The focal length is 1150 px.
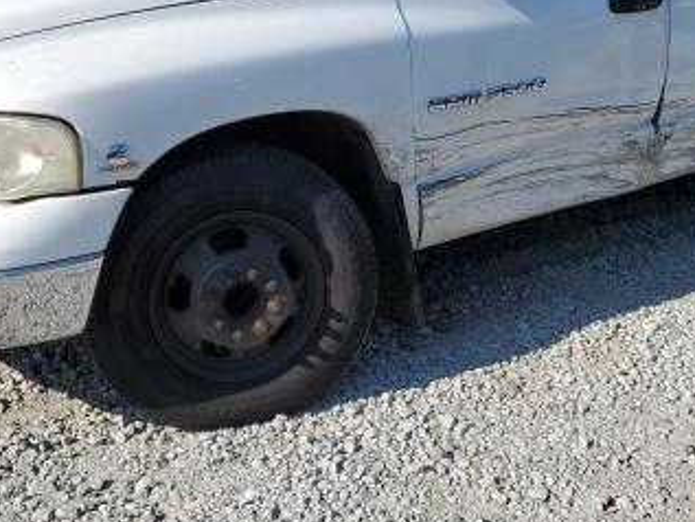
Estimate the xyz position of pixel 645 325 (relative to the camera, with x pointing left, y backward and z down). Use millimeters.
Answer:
(-1075, -4113, 233)

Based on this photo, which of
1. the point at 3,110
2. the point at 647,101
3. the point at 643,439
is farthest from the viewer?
the point at 647,101

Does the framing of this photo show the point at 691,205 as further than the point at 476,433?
Yes

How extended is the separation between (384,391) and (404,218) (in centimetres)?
55

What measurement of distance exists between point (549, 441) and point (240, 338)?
0.94 m

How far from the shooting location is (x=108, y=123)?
2.91 m

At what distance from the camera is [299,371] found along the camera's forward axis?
3438mm

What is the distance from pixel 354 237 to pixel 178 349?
0.60m

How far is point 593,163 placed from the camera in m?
3.99

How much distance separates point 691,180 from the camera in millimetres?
5885

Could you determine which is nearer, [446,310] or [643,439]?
[643,439]

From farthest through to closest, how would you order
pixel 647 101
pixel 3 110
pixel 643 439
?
pixel 647 101 > pixel 643 439 > pixel 3 110

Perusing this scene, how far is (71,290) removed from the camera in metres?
3.00

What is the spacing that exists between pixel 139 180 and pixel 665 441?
167cm

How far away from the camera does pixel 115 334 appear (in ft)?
10.4

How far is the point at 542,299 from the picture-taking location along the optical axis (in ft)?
14.3

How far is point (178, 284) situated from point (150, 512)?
2.02 ft

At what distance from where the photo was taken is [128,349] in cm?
319

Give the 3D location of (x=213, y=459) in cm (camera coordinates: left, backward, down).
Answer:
(37, -326, 55)

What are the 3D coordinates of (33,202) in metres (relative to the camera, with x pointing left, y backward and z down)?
(0.78, -2.90, -0.15)

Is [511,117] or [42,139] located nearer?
[42,139]

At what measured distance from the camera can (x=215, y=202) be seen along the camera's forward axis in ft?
10.3

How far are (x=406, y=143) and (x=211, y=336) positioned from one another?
0.82 meters
